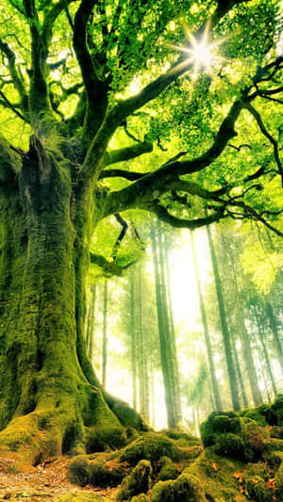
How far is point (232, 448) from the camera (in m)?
1.911
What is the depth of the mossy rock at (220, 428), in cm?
224.0
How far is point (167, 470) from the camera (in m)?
1.705
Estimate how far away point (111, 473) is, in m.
2.041
